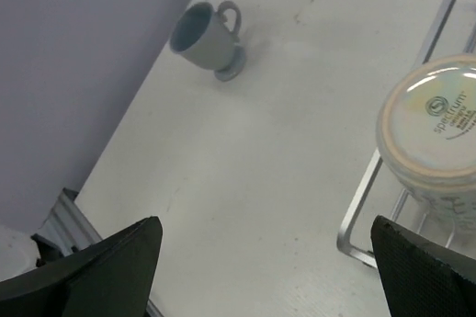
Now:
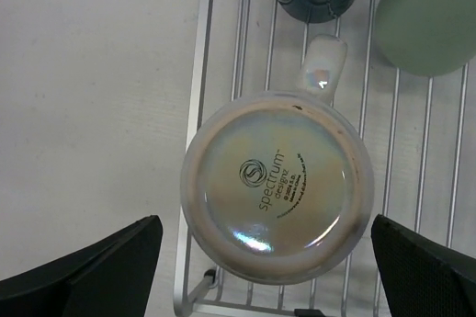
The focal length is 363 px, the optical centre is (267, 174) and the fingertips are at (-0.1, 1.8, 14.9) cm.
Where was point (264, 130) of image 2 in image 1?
[455, 76]
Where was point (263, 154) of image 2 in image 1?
[449, 94]
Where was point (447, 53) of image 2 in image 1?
out of view
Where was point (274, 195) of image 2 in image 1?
[449, 123]
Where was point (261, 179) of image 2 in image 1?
[442, 111]
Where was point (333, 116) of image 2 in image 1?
out of view
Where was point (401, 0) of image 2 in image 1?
out of view
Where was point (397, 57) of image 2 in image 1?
out of view
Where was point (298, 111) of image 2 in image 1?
out of view
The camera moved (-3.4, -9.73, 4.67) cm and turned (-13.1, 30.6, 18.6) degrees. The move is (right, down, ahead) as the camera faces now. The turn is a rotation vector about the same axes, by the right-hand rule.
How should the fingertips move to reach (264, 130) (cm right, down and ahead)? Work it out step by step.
Same point in image 1: (455, 76)
Lens distortion: small
Without the rotation = (455, 76) rotated by (13.1, -30.6, -18.6) degrees = (203, -32)
Disparity in y = -32 - 130 = -162 px
Pixels from centre = -32 - 174 = -206 px
Depth = (focal length * move down - pixels from centre * move ahead) / disparity = (363 * (-9.73) - (-206) * 4.67) / (-162) = (-3531.99 - (-962.02)) / (-162) = -2569.97 / (-162) = 15.9 cm
Right of the camera = (x - centre x) * depth / focal length = (264 - 267) * 15.9 / 363 = -0.1 cm
Down from the camera = (y - centre y) * depth / focal length = (130 - 174) * 15.9 / 363 = -1.9 cm
From the fingertips = (right, down, depth) - fingertips = (-0.1, -1.9, 15.9) - (-0.1, 1.8, 14.9) = (0.0, -3.7, 1.0) cm
Between the fingers? no
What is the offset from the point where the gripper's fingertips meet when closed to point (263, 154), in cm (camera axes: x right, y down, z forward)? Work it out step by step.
Same point in image 1: (449, 94)
Lens distortion: small
Without the rotation = (449, 94) rotated by (13.1, -30.6, -18.6) degrees = (203, -12)
Disparity in y = -12 - 154 = -166 px
Pixels from centre = -12 - 174 = -186 px
Depth = (focal length * move down - pixels from centre * move ahead) / disparity = (363 * (-9.73) - (-186) * 4.67) / (-166) = (-3531.99 - (-868.62)) / (-166) = -2663.37 / (-166) = 16.0 cm
Right of the camera = (x - centre x) * depth / focal length = (263 - 267) * 16.0 / 363 = -0.2 cm
Down from the camera = (y - centre y) * depth / focal length = (154 - 174) * 16.0 / 363 = -0.9 cm
From the fingertips = (right, down, depth) - fingertips = (-0.2, -0.9, 16.0) - (-0.1, 1.8, 14.9) = (-0.1, -2.7, 1.1) cm
Between the fingers? no
